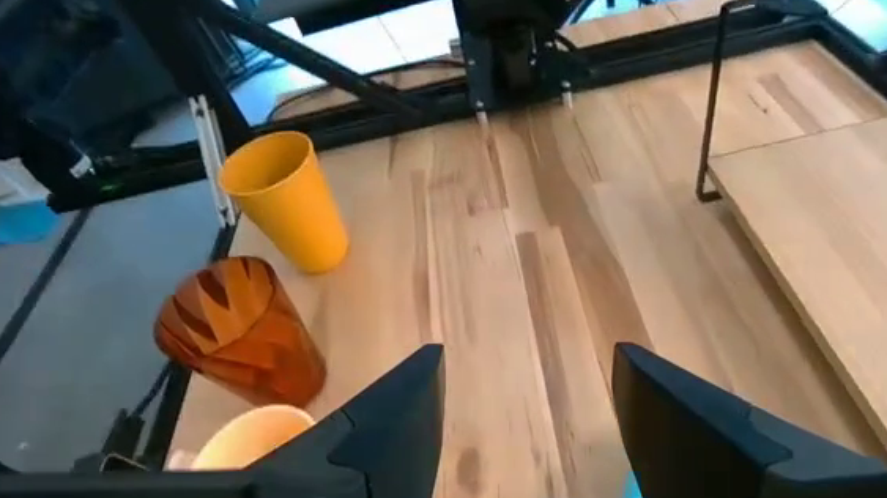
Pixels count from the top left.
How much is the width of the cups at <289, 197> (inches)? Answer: 3.0 in
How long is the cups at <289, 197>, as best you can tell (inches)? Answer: 5.6 in
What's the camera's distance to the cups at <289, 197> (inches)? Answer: 17.4 in
